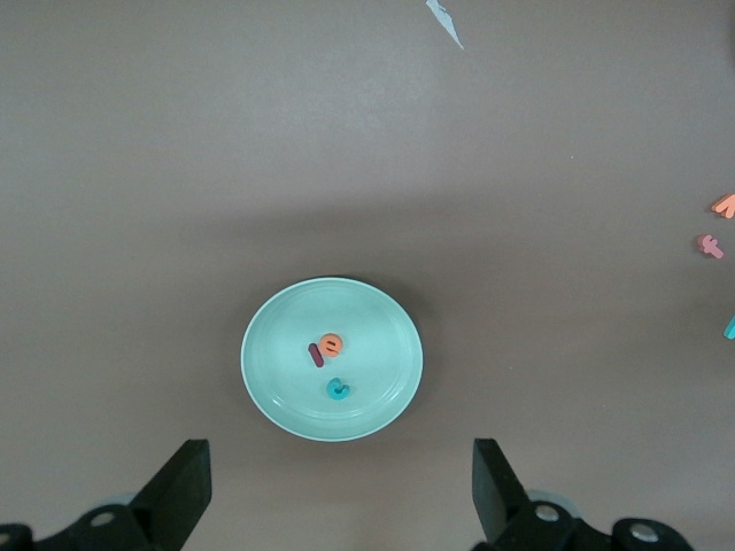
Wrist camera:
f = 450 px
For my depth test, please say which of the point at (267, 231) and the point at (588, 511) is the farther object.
point at (588, 511)
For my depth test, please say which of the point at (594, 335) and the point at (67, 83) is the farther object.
point at (594, 335)
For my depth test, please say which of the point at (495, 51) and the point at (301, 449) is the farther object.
point at (301, 449)
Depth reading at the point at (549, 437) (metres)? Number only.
0.555
